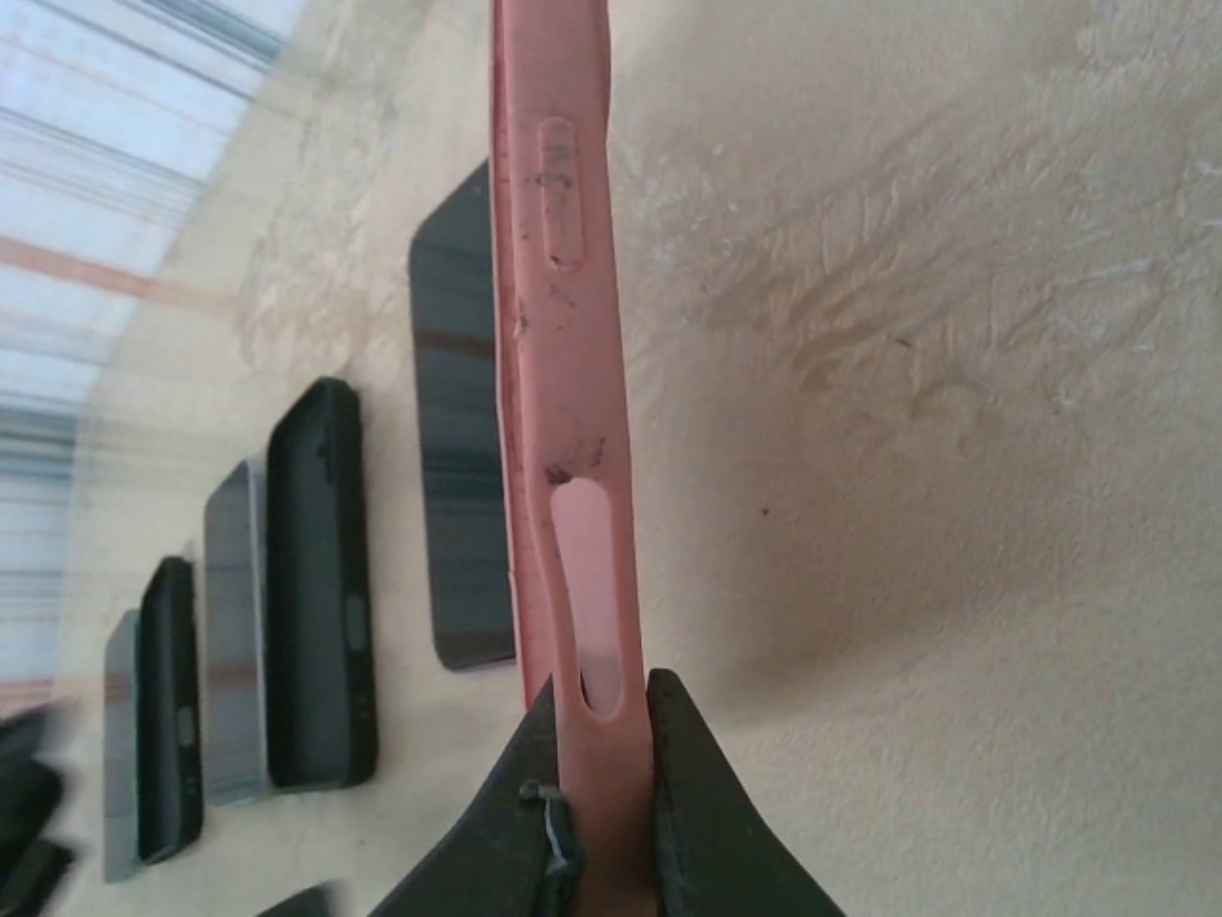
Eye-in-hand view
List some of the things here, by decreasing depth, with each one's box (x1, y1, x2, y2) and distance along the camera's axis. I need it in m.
1. gray smartphone: [103, 609, 141, 883], 0.419 m
2. black phone case: [136, 558, 202, 865], 0.398 m
3. gray smartphone: [202, 458, 271, 804], 0.324 m
4. black phone case: [263, 378, 378, 791], 0.279 m
5. black smartphone: [409, 162, 516, 669], 0.240 m

